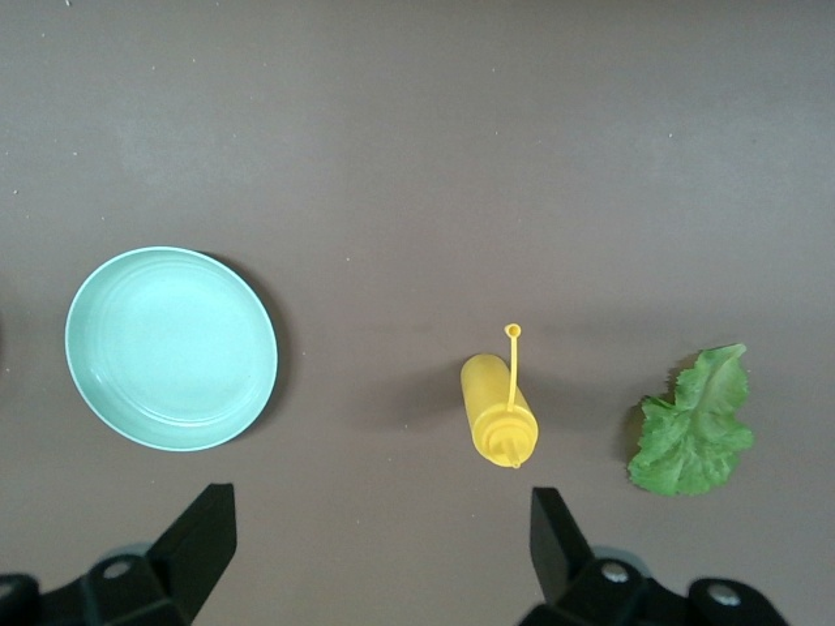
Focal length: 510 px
Getting the yellow squeeze bottle to the green lettuce leaf means moving it which way on screen, right or left? Answer: Right.
Considering the gripper fingers open to 14 in, is the mint green plate near (172, 351) too wide to fit between them? Answer: No.
Using the wrist camera's axes, express the position of the yellow squeeze bottle near (502, 423) relative to the mint green plate near (172, 351) as left/right, up/down and forward/back distances. [inches] Answer: Right: 11.8 in, down: 1.6 in, back: 5.4 in.
